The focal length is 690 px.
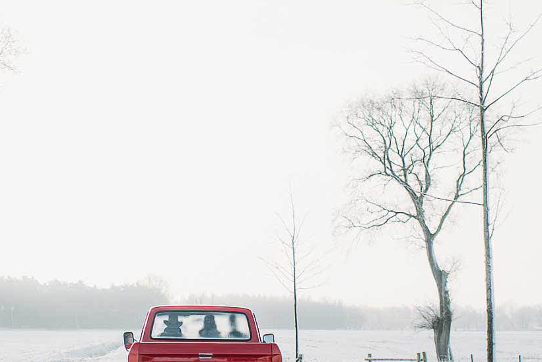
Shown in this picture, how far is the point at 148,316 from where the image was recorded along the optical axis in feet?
39.5

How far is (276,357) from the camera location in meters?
10.9

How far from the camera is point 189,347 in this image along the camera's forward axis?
34.7 feet

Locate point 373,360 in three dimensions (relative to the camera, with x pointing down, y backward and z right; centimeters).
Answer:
(891, -3466, 501)

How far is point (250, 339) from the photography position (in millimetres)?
12282

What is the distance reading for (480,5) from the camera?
1248 centimetres

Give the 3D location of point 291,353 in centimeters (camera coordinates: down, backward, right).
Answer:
(1071, -4270, 125)

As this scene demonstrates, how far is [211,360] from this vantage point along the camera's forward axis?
10596 millimetres

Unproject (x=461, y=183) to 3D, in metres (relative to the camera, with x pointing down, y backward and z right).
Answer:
(0.22, -31.87, 8.21)

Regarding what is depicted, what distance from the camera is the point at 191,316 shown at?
1248cm

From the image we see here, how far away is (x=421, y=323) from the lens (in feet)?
113

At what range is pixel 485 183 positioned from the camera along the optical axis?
11.5 meters
